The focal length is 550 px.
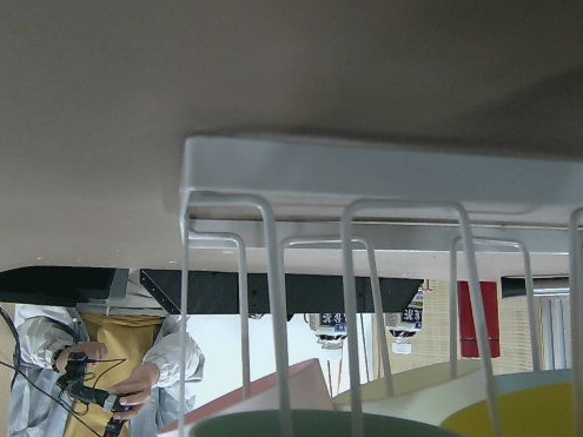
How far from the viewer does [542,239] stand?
11.88 inches

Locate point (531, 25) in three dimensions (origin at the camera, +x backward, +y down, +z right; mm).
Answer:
(-89, -32, 39)

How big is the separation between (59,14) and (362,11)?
1.85 inches

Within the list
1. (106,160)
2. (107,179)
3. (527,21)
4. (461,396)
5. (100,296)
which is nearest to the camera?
(527,21)

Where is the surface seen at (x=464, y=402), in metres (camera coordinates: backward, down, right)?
(-0.227, 0.078, 0.073)

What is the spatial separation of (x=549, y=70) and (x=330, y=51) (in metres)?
0.044

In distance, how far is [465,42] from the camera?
9.5cm

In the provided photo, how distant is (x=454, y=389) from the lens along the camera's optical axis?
0.741ft

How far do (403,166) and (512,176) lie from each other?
3.5cm

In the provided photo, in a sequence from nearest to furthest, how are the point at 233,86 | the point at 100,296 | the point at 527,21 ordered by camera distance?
the point at 527,21 → the point at 233,86 → the point at 100,296

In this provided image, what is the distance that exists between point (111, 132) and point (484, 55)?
0.303 feet

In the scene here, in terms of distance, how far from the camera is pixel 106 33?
0.306ft

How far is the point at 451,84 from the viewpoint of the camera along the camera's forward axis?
0.369 ft

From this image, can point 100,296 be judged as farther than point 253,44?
Yes

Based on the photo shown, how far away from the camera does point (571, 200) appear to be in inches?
6.45

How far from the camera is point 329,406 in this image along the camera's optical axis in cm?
23.8

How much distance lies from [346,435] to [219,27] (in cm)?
13.6

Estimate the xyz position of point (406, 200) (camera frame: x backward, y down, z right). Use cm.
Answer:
(-15.6, -0.5, 3.3)

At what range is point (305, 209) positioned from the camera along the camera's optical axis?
244mm

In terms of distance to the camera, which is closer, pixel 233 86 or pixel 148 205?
pixel 233 86

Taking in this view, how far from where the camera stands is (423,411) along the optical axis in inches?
8.75

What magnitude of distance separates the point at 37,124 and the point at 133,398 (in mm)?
1212

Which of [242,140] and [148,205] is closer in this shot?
[242,140]
